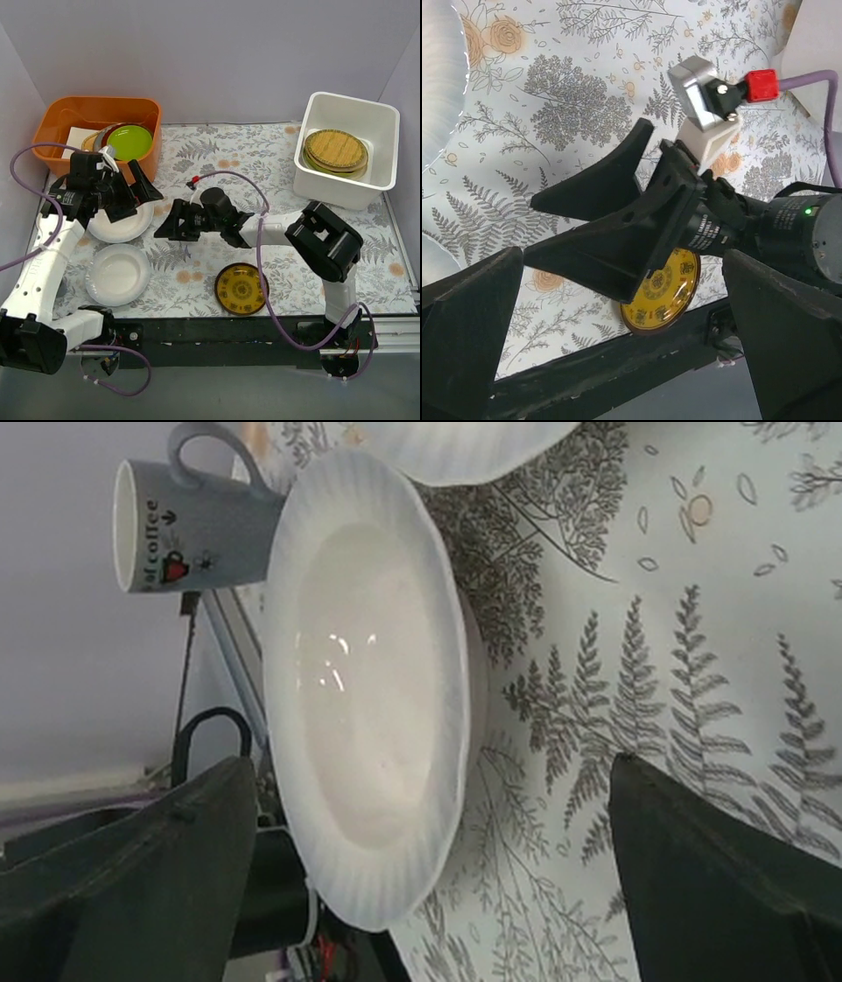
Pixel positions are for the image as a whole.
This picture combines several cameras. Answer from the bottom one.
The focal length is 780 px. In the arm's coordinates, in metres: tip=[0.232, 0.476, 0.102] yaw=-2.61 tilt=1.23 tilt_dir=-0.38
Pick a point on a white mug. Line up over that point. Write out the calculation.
White mug: pixel (173, 521)
Spot straight below the gripper: (723, 749)
Error right in the picture ≈ -0.270 m
Error up in the picture ≈ 0.089 m
Picture right, in the arm's axes = (cos(yaw), sin(yaw)) = (cos(-2.61), sin(-2.61)) = (-0.862, -0.507)
Picture up, in the arm's axes = (-sin(yaw), cos(yaw)) = (0.507, -0.862)
Move = error right × picture right + error up × picture up = -0.270 × (-0.862, -0.507) + 0.089 × (0.507, -0.862) = (0.278, 0.060) m
Target = tip + move = (0.232, 0.476) + (0.278, 0.060) = (0.510, 0.536) m
Length of the move = √(0.278² + 0.060²) = 0.284 m
Lined up before moving (within 0.02 m)? 0.284 ≥ 0.02, so no
